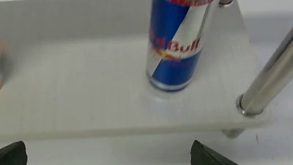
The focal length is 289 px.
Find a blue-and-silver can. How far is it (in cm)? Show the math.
Position in the image: (179, 20)
Opposite edges: (151, 10), (204, 28)
Span in pixels = √((204 - 151)² + (28 - 10)²) = 56 px
Real span ≈ 4.5 cm
Depth = focal length · real span / span in pixels = 289 · 4.5 / 56 = 23.2 cm
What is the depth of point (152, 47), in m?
0.269
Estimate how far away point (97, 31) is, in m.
0.359
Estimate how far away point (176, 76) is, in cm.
28.7
